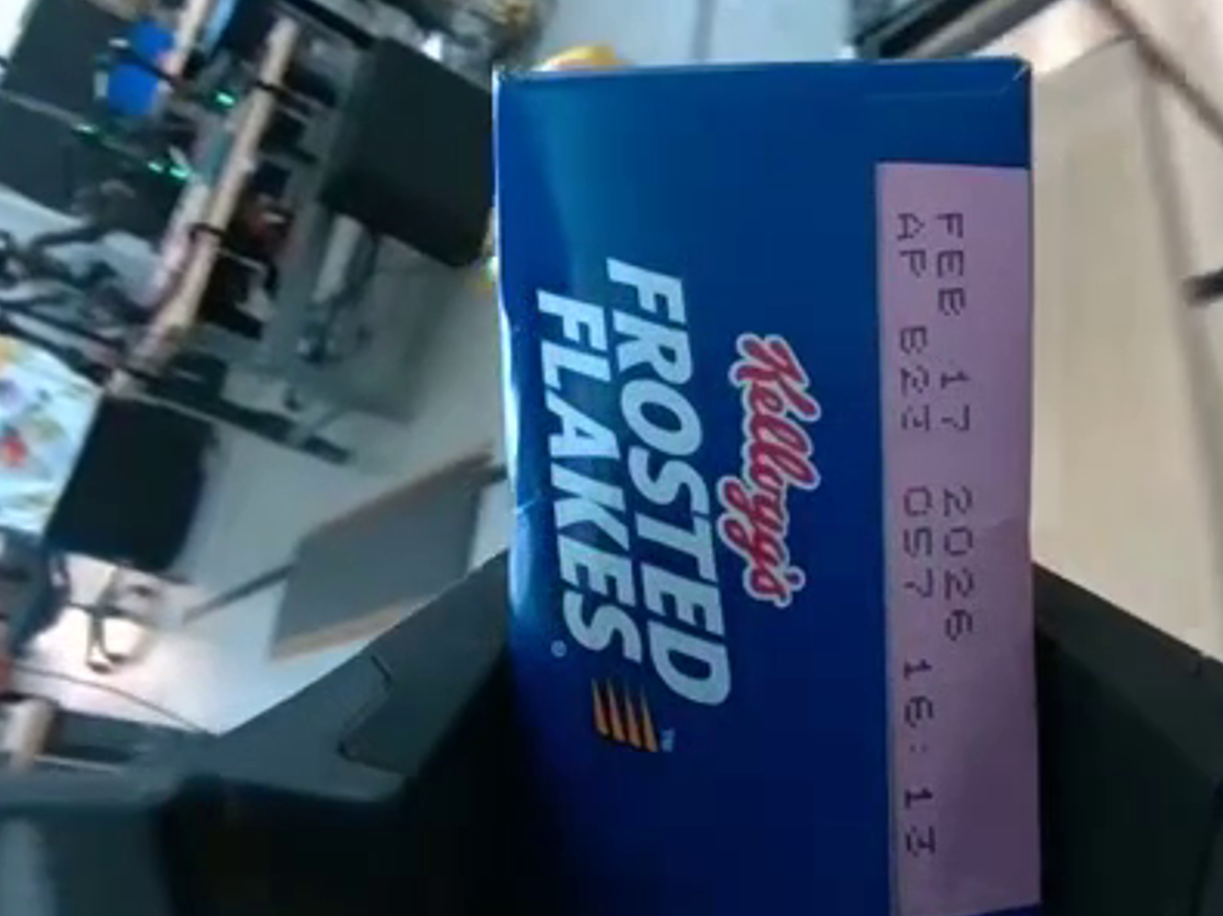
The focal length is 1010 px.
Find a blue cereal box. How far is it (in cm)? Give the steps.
Position in the image: (766, 218)
Edge pixels: (519, 510), (1027, 503)
Span in the image = sqrt((1027 - 519)**2 + (510 - 503)**2) = 508 px
Real span ~ 3.8 cm
Distance = focal length * real span / span in the image = 1010 * 3.8 / 508 = 7.6 cm
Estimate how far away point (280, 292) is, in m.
3.413
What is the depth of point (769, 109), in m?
0.074
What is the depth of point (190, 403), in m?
3.600
